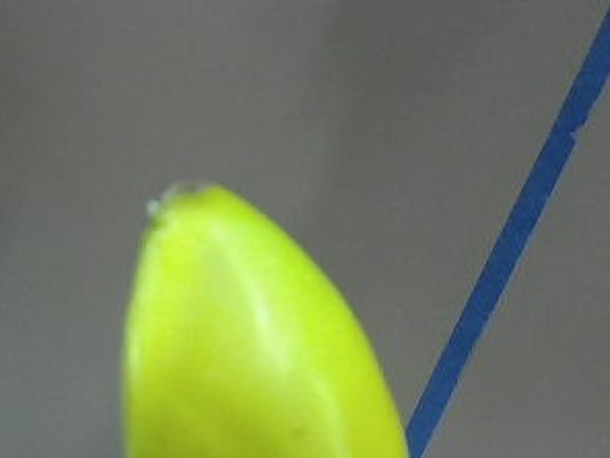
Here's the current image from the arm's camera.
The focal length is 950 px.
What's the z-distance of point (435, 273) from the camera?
37.2 cm.

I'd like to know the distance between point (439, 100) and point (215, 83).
~9.5 cm

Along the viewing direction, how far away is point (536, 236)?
It's about 35.9 cm away.

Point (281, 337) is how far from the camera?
Roughly 13.9 cm.

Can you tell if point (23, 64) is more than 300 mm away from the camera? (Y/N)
Y.

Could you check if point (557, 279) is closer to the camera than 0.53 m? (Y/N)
Y.

